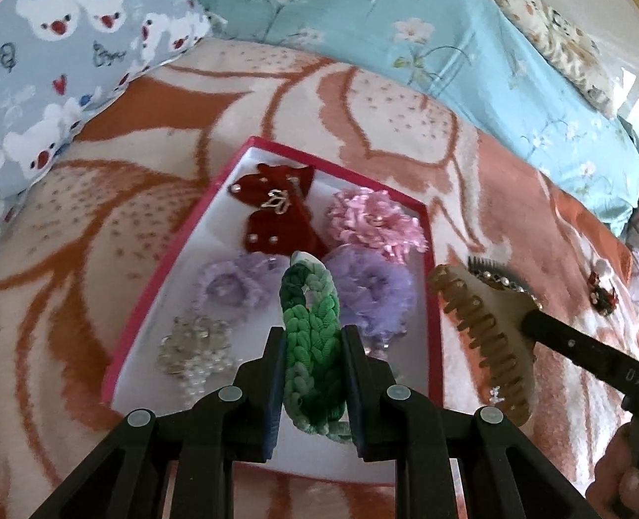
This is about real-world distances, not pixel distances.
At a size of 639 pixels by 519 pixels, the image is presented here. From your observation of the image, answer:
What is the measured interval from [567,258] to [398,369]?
0.466 meters

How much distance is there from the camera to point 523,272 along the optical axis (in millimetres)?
392

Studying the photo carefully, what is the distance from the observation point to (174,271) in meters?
0.206

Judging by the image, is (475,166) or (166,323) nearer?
(166,323)

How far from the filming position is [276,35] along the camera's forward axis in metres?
0.413

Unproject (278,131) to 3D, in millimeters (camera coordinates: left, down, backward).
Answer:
(51, -161, -360)

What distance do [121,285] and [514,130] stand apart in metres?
0.695

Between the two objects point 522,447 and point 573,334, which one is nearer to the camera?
point 522,447

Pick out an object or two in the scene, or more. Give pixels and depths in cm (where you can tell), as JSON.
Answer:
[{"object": "red bow clip", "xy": [277, 211], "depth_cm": 26.5}, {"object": "small red ornament", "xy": [602, 291]}, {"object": "green braided hair tie", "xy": [309, 325]}, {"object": "bear-print pillow", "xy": [12, 82]}, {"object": "pink flower scrunchie", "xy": [374, 221], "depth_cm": 28.0}]

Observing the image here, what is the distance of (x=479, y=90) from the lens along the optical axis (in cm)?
45.3

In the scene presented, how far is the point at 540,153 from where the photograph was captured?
534mm

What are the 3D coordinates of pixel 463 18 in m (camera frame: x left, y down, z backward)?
(-0.245, -0.405, -0.356)

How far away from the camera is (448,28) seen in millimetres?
374

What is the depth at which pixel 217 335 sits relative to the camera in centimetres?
18.7

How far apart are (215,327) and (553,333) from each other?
22.1 centimetres

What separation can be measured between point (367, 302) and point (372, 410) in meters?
0.151

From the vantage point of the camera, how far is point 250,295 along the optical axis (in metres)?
0.199

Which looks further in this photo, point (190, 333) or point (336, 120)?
point (336, 120)
